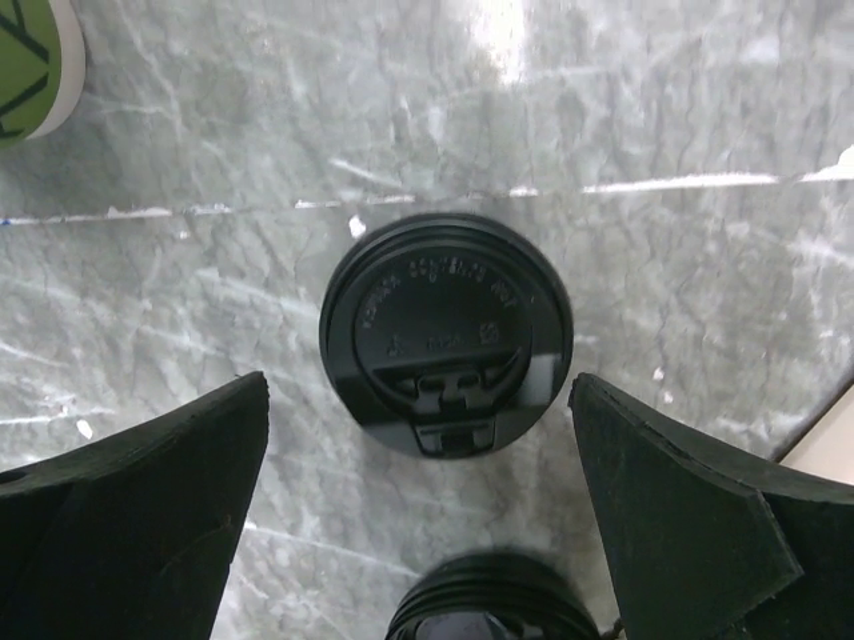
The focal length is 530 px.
How wide do my fingers need to spread to hold the black lid seen at (446, 319)?
Answer:
about 8.5 cm
the depth at the black lid seen at (446, 319)?
Answer:
about 17.1 cm
